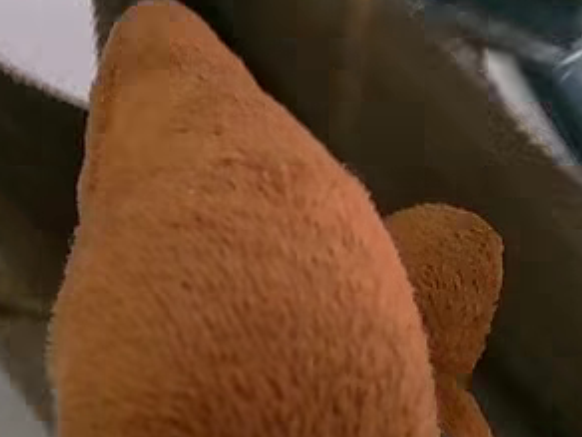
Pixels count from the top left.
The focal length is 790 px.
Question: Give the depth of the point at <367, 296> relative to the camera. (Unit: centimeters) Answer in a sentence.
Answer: Measured from the camera, the point at <367, 296> is 5.5 cm away.

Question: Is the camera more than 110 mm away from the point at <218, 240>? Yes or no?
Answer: No

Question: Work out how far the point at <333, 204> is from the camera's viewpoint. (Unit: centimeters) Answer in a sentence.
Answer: The estimated depth of the point at <333, 204> from the camera is 5.8 cm.

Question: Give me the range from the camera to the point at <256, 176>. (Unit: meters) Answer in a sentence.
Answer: Measured from the camera, the point at <256, 176> is 0.057 m away.

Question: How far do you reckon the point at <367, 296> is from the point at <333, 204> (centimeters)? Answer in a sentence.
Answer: In the real scene, the point at <367, 296> and the point at <333, 204> are separated by 0.8 cm, point to point.

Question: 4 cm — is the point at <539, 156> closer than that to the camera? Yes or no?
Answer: No

